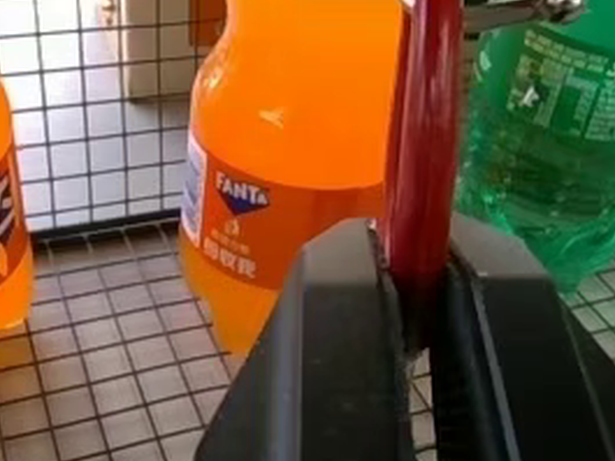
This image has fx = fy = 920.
From the look of it, the red bottle opener located at (428, 89) is 72 millimeters from the camera.
The camera's distance to the point at (147, 299) comes out to 295 millimeters.
The depth of the point at (89, 381) is 266 millimeters.
Depth-wise, of the point at (107, 276) and the point at (583, 52), the nearer is the point at (583, 52).
